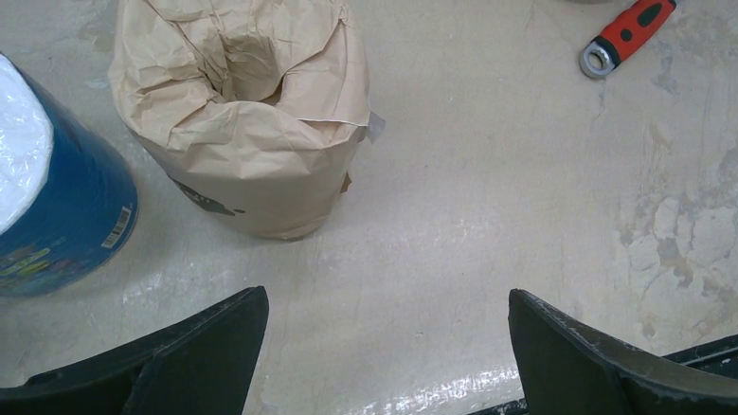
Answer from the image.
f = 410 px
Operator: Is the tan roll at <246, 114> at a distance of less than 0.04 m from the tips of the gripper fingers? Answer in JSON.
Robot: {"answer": false}
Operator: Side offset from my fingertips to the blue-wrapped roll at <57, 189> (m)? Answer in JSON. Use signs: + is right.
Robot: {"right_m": -0.140}
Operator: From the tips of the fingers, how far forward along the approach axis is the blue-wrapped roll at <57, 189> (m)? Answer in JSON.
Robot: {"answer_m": 0.045}
